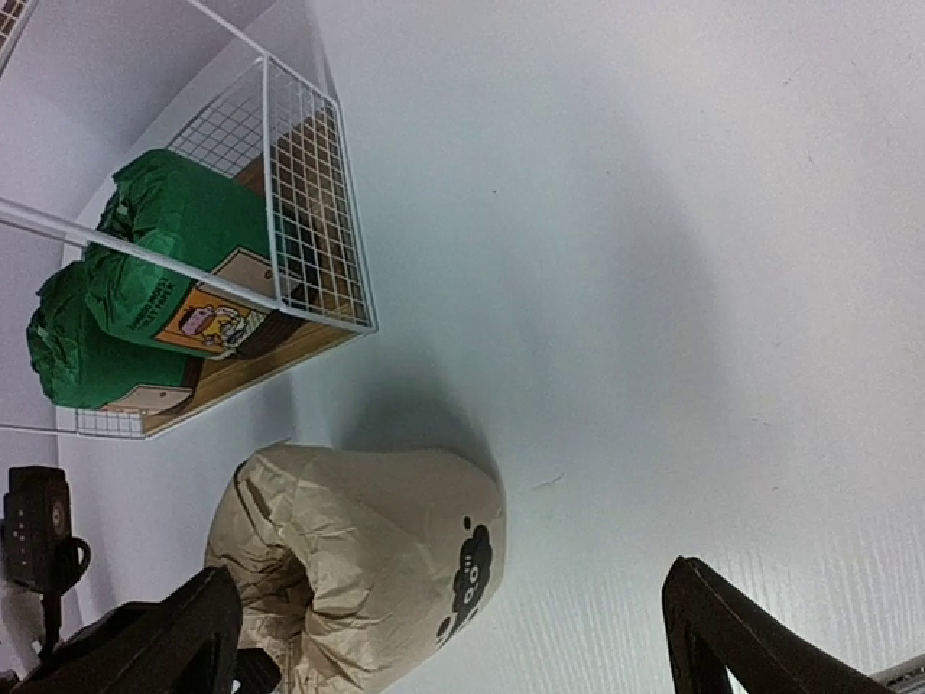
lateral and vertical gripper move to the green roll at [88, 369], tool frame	Left 24.6cm, down 4.9cm.
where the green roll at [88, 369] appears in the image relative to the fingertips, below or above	Above.
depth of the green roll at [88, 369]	27.8cm.
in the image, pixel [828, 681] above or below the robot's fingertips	Below.
